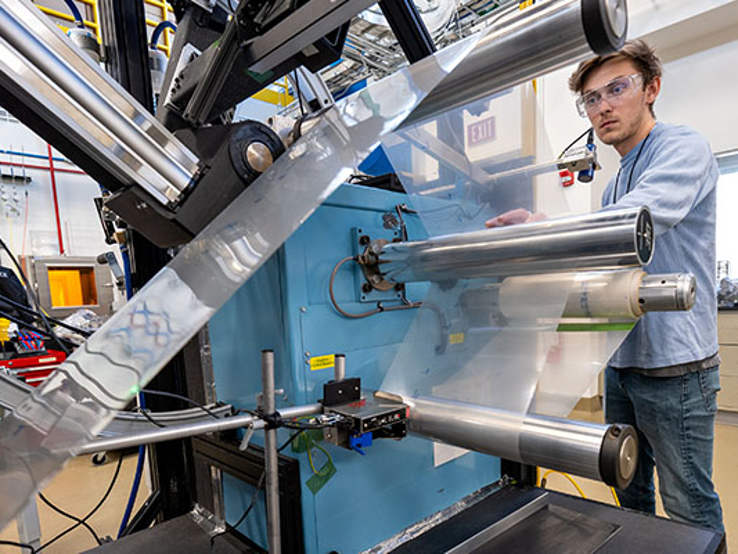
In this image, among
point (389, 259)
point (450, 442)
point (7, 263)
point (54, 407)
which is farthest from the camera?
point (7, 263)

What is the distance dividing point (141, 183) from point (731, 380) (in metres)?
3.73

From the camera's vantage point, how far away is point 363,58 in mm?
2677

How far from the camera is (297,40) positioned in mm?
574

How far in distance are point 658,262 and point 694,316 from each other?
5.7 inches

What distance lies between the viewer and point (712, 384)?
3.33 feet

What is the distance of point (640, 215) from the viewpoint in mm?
668

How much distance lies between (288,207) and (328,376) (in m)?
0.39

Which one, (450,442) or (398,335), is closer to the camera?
(450,442)

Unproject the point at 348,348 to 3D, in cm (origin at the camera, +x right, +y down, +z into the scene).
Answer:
(-5, 15, 89)

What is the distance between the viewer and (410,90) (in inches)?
25.5

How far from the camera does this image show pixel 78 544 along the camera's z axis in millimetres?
1692

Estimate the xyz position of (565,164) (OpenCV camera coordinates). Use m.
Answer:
(0.51, -0.29, 1.12)

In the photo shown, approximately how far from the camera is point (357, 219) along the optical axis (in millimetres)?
917

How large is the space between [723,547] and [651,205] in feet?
2.16

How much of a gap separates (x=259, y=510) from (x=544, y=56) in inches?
36.8

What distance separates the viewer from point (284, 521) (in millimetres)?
779

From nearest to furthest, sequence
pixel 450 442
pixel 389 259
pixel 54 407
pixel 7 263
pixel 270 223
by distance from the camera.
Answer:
pixel 54 407, pixel 270 223, pixel 450 442, pixel 389 259, pixel 7 263

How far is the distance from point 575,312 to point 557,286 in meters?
0.06

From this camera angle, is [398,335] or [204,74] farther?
[398,335]

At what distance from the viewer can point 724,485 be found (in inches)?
81.2

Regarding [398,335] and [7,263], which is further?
[7,263]

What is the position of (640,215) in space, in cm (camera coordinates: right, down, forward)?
(41, -9, 67)
